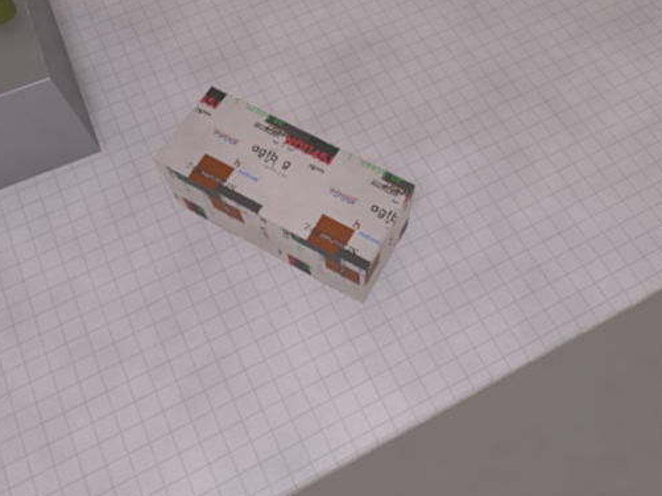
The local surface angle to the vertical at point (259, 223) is 0°.
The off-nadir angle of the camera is 22°.
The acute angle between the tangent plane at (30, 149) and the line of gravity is 0°.
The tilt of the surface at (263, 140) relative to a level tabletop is 0°.
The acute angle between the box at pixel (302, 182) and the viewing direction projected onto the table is 56°.
